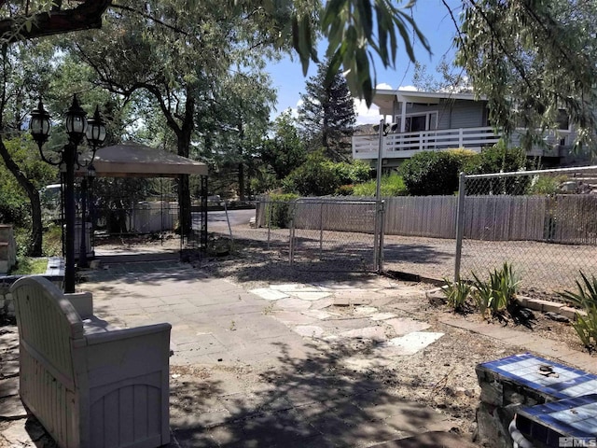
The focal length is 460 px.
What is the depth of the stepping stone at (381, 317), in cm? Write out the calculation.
Edges: (370, 318), (396, 315)
True size ≈ 35.5 cm
Size in the image = sqrt((396 - 370)^2 + (318 - 315)^2) = 26 px
Depth = focal length * true size / size in the image = 460 * 35.5 / 26 = 628.1 cm
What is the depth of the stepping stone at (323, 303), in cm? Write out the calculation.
Edges: (310, 307), (333, 300)
True size ≈ 36.9 cm
Size in the image = sqrt((333 - 310)^2 + (307 - 300)^2) = 24 px
Depth = focal length * true size / size in the image = 460 * 36.9 / 24 = 707.2 cm
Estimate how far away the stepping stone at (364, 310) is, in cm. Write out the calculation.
Edges: (354, 310), (377, 310)
True size ≈ 32.5 cm
Size in the image = 377 - 354 = 23 px
Depth = focal length * true size / size in the image = 460 * 32.5 / 23 = 650.0 cm
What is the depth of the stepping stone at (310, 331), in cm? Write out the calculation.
Edges: (292, 329), (324, 332)
True size ≈ 38.8 cm
Size in the image = sqrt((324 - 292)^2 + (332 - 329)^2) = 32 px
Depth = focal length * true size / size in the image = 460 * 38.8 / 32 = 557.8 cm
